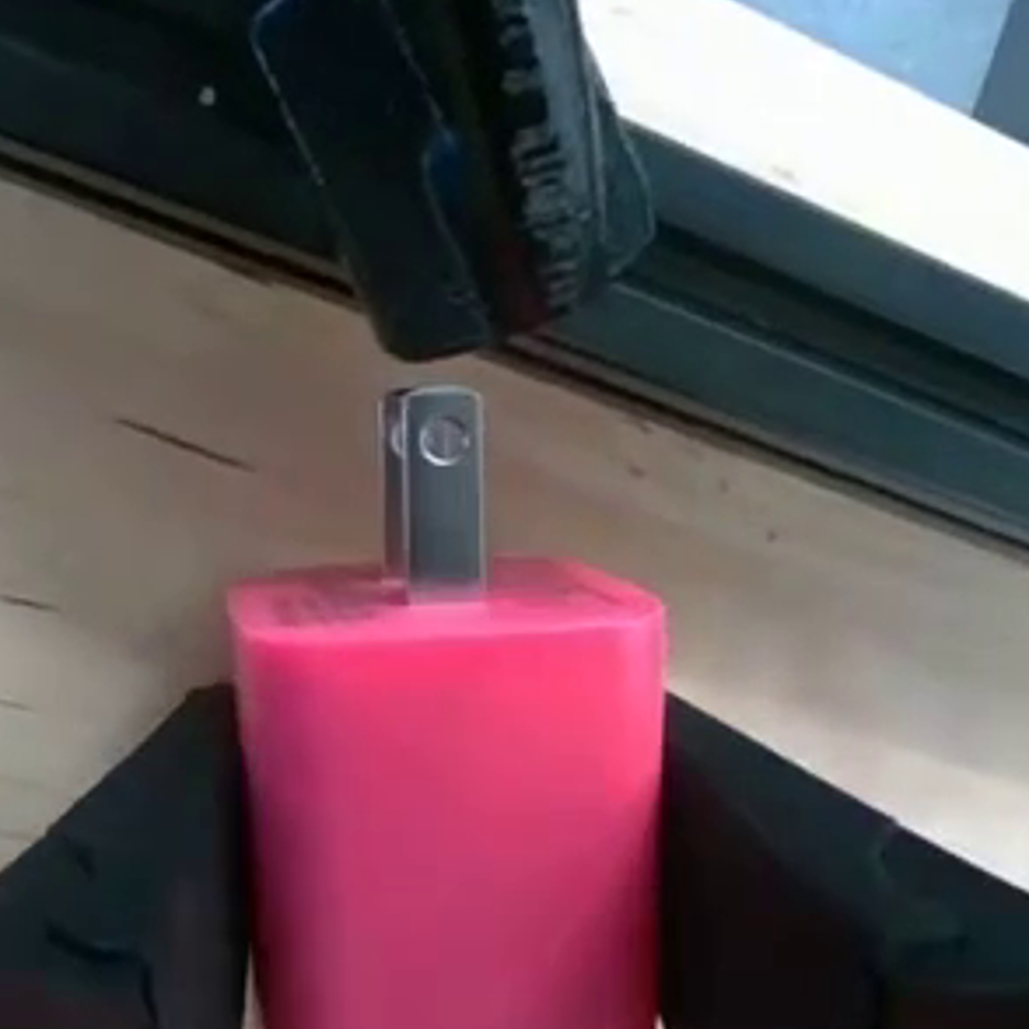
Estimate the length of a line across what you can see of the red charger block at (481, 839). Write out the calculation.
True span ~ 3.0 cm
Edges: (252, 849), (657, 832)
Apparent span = sqrt((657 - 252)**2 + (849 - 832)**2) = 405 px
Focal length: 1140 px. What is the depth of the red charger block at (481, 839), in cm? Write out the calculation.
Depth = focal length * true span / apparent span = 1140 * 3.0 / 405 = 8.4 cm
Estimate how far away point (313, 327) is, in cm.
10.5
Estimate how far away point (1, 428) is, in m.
0.10
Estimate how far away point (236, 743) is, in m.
0.09
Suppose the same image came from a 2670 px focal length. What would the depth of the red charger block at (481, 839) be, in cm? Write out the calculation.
Depth = focal length * true span / apparent span = 2670 * 3.0 / 405 = 19.8 cm
